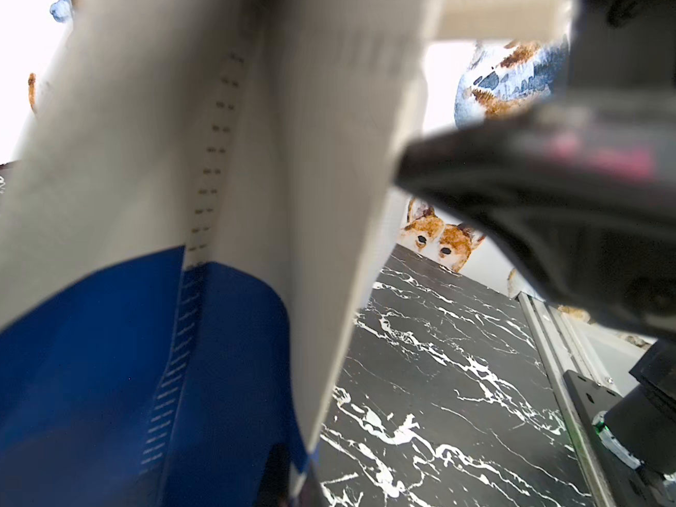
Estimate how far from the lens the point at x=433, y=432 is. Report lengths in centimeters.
32 centimeters
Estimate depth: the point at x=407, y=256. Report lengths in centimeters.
63 centimeters
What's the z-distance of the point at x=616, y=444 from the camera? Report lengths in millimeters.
384 millimeters
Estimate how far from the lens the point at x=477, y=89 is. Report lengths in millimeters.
598 millimeters
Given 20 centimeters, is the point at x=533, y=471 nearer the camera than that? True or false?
False
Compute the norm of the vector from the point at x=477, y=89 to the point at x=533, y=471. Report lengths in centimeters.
51 centimeters
